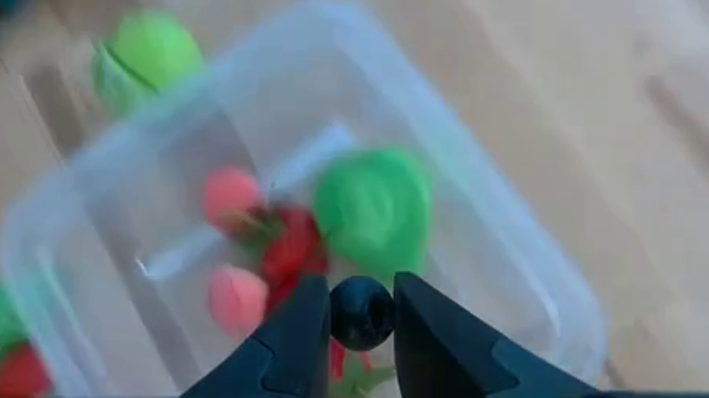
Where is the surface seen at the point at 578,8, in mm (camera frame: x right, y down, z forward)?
(109, -94, 259)

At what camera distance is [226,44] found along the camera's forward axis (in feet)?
0.862

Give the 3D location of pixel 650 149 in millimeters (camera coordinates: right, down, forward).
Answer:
(136, -23, 246)

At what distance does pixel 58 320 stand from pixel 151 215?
69mm

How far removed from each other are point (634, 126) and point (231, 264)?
201 mm

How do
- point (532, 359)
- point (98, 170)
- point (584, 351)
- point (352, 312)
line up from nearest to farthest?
point (532, 359)
point (352, 312)
point (584, 351)
point (98, 170)

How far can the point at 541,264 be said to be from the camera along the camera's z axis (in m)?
0.238

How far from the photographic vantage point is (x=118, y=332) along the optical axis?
239 mm

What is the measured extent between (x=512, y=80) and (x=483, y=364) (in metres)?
0.211

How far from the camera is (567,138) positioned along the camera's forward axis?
0.815 feet

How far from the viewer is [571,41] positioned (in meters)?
0.256

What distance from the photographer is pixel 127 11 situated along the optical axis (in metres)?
0.269

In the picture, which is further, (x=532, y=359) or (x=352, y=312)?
(x=352, y=312)

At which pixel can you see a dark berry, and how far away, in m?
(358,311), 0.101 m

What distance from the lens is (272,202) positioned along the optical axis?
0.246 m

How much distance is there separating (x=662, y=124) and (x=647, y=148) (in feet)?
0.045

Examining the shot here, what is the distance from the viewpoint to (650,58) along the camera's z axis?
25.3 cm

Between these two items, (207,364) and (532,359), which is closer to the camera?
(532,359)
